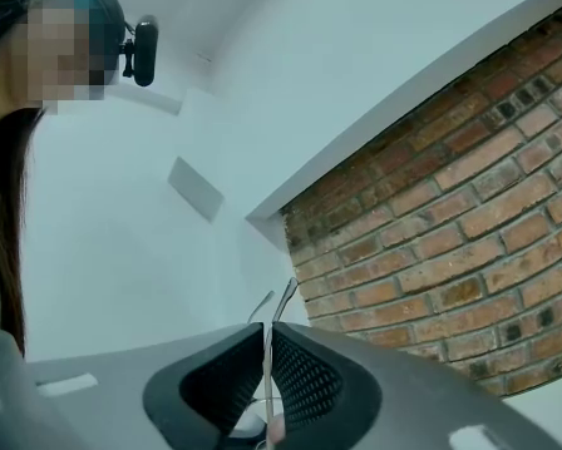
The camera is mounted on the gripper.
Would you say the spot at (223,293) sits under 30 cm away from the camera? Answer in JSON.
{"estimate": false}
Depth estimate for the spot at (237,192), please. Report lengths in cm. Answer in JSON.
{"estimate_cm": 66.9}
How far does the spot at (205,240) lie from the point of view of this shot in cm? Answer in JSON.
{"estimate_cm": 64.7}
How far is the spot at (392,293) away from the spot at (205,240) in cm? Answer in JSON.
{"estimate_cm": 60.6}
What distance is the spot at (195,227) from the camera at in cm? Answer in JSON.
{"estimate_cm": 64.6}
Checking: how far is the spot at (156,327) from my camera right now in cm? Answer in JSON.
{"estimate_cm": 42.2}
